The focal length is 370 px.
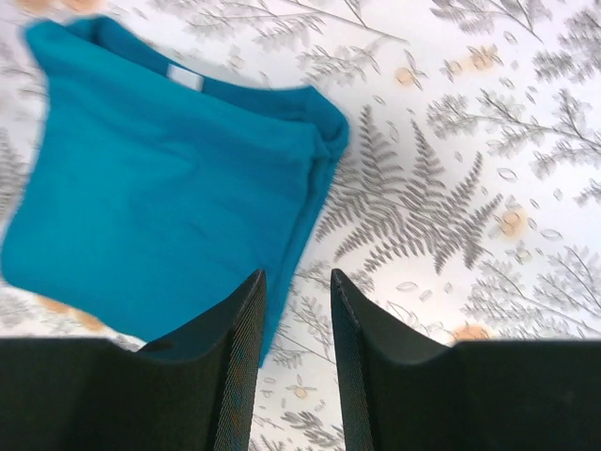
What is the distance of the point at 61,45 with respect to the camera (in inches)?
8.87

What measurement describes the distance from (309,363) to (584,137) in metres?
0.23

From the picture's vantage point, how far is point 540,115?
20.4 centimetres

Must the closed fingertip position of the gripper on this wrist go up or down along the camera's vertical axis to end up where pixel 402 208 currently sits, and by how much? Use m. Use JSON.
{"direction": "up", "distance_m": 0.033}

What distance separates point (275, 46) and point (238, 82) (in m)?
0.03

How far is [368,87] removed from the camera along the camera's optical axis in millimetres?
221

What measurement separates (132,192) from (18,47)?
0.467 ft

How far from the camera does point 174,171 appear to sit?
9.44 inches

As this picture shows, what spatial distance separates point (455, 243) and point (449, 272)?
20mm

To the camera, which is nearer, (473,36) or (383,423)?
(383,423)

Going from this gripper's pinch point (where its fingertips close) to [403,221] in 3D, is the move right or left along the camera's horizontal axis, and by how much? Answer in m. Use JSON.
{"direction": "right", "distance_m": 0.067}

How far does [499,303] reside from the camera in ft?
0.77

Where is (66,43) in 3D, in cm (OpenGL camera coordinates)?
(-14.6, 11.5, -22.6)

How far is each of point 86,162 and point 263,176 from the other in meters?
0.13

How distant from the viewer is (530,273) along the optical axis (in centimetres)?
22.6

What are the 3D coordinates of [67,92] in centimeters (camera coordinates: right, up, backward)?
(-15.4, 9.0, -24.0)

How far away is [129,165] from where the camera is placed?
0.25 m

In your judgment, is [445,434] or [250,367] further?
[250,367]

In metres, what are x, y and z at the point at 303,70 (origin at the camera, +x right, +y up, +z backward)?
(0.002, 0.098, -0.227)

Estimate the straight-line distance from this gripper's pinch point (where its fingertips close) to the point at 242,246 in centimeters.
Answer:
10.4

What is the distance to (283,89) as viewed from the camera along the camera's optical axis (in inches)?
9.11

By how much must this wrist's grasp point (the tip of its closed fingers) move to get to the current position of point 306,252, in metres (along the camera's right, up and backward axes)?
(0.005, 0.004, -0.107)

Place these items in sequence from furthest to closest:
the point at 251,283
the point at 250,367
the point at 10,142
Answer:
the point at 10,142, the point at 251,283, the point at 250,367

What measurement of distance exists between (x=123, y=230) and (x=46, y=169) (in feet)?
0.22

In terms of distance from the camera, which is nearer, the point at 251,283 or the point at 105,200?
the point at 251,283

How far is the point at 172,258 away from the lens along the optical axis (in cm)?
25.9

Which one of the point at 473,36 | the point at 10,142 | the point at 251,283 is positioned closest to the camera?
the point at 251,283
